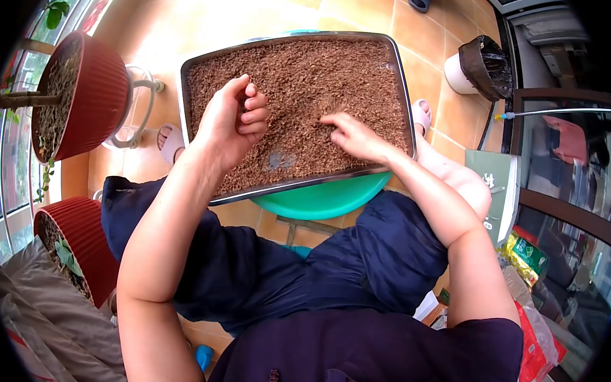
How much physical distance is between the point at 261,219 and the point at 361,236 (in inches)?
15.09

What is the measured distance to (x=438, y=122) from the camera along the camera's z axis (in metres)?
0.76

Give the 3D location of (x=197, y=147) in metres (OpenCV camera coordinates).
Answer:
(-0.119, -0.049, 0.212)

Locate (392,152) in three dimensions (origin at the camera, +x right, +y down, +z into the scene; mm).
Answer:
(157, -71, 361)

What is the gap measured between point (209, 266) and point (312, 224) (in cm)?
46.3

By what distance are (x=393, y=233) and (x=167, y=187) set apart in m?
0.41

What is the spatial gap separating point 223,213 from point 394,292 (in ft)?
1.93

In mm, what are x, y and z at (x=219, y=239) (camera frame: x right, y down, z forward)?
(-138, 77, 319)

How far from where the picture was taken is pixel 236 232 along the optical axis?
442 millimetres

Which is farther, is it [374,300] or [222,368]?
[374,300]

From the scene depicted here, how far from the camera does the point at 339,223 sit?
0.77 m

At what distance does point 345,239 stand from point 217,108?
414mm

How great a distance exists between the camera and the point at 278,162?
1.710 ft

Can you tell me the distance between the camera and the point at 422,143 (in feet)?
1.97

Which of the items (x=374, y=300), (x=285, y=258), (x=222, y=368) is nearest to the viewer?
(x=222, y=368)

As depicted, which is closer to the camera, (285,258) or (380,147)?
(380,147)

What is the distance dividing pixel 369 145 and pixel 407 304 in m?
0.35

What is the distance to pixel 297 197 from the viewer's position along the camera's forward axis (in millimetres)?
557

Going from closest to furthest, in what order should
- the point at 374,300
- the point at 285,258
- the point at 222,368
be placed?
the point at 222,368
the point at 374,300
the point at 285,258

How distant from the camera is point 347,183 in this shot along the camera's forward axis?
57.0 cm

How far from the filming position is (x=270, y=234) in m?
0.73

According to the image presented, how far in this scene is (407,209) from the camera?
43.5 centimetres
